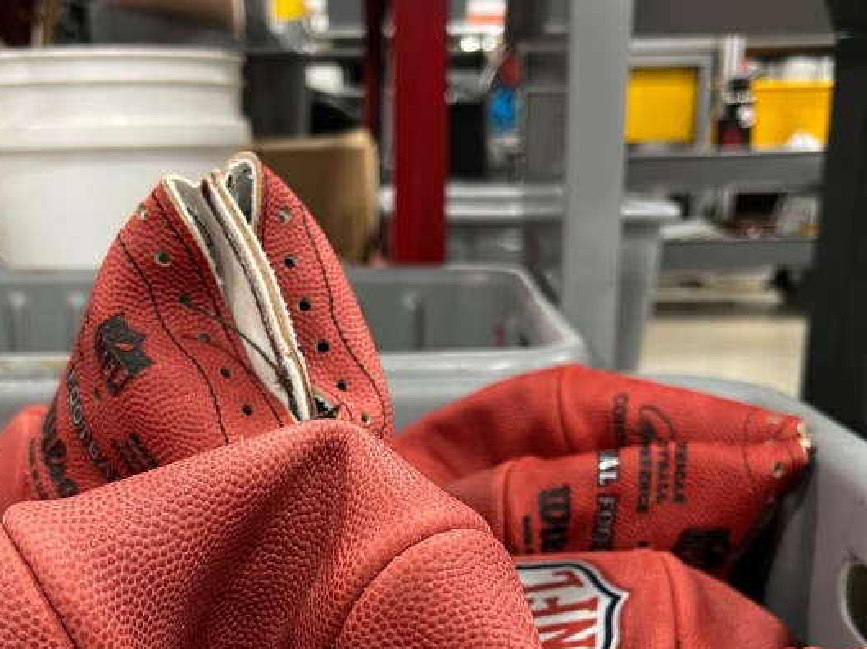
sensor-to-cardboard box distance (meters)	2.06
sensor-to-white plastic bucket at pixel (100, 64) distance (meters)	1.73
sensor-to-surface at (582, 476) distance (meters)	1.30
